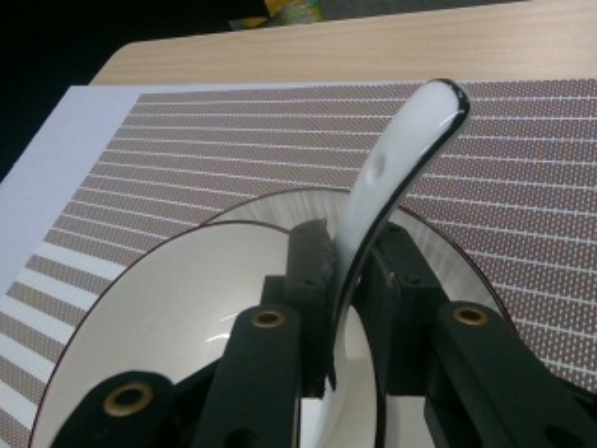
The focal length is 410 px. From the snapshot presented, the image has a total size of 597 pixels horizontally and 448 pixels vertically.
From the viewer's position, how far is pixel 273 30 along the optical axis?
377 mm

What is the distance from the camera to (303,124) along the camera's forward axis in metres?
0.263

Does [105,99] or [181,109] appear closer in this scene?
[181,109]

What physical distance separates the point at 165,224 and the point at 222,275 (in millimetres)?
127

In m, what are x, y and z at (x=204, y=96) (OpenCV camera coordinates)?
(-0.075, -0.103, 0.327)

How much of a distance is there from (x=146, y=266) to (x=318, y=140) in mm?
138

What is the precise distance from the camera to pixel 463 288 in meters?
0.144

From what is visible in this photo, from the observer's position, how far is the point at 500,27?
0.268m

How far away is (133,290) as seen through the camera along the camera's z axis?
0.151 meters

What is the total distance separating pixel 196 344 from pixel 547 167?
0.570 feet

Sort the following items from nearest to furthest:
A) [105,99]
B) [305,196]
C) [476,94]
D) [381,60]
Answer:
[305,196] → [476,94] → [381,60] → [105,99]

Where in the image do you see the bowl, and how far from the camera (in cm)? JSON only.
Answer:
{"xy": [165, 308], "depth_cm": 15.9}

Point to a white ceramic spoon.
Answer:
(398, 159)

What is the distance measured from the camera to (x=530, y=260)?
0.540 ft

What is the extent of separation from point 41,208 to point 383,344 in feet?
1.147

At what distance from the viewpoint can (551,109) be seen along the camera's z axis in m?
0.196

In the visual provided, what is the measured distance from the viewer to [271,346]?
6.5cm

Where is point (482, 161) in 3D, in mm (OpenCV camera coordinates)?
(91, -31, 197)

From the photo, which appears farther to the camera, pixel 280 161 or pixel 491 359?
pixel 280 161

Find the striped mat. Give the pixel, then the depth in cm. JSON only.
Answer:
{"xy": [566, 178], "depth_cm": 17.6}
